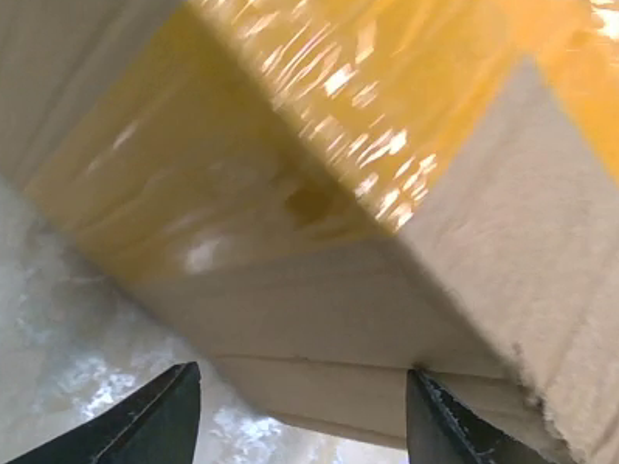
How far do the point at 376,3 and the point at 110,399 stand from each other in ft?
0.637

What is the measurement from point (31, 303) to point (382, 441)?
141 millimetres

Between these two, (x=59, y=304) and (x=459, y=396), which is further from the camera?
(x=59, y=304)

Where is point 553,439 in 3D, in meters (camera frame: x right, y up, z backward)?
(0.051, -0.043, -0.120)

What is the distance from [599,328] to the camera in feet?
0.415

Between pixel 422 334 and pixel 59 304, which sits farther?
pixel 59 304

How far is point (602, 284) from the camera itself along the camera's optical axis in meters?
0.128

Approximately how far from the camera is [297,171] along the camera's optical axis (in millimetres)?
105

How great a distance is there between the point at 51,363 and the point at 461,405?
0.578 feet

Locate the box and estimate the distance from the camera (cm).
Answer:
(340, 137), 9.9 cm

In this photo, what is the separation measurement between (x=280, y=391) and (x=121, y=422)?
126 mm

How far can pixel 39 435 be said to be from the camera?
0.224 metres

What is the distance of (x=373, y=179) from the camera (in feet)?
0.332

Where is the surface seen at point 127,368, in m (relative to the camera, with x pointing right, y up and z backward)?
(-0.074, -0.056, -0.246)

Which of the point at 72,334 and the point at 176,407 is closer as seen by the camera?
the point at 176,407

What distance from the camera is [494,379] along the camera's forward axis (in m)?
0.118

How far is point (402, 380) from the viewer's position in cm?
14.6

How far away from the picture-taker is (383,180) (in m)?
0.102
